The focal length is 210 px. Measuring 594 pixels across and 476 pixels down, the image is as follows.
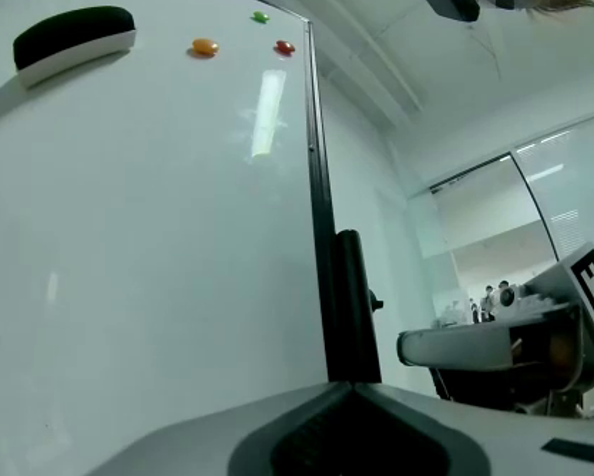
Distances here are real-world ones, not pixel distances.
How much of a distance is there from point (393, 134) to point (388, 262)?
1794 mm

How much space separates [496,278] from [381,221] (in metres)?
1.310

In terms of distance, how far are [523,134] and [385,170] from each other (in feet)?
4.465

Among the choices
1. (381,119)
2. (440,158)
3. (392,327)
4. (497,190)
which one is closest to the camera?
(392,327)

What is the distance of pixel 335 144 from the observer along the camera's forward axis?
1495 mm

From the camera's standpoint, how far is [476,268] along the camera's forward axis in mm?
1603

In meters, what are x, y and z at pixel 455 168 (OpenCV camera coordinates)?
(1.439, -0.723, 1.675)

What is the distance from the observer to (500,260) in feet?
4.680

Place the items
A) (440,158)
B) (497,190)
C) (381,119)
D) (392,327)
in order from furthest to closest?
1. (381,119)
2. (440,158)
3. (497,190)
4. (392,327)

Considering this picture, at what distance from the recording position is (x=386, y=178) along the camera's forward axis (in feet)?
6.280

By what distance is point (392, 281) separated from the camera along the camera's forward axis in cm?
128.3

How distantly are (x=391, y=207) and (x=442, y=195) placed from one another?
0.747 metres

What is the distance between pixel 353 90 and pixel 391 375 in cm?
260.0

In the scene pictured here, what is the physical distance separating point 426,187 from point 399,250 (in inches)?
33.50

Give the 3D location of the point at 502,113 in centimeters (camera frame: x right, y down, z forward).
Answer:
(182.3, -132.1, 136.9)

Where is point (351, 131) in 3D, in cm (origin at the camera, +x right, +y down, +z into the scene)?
(43.5, -94.6, 179.9)

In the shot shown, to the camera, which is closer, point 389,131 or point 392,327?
point 392,327

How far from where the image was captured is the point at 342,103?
196.5 cm

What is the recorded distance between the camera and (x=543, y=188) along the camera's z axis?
1.034 m

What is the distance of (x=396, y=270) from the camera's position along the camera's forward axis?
4.517ft

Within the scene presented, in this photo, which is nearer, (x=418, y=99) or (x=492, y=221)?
(x=492, y=221)

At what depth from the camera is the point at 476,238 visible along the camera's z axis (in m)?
1.585
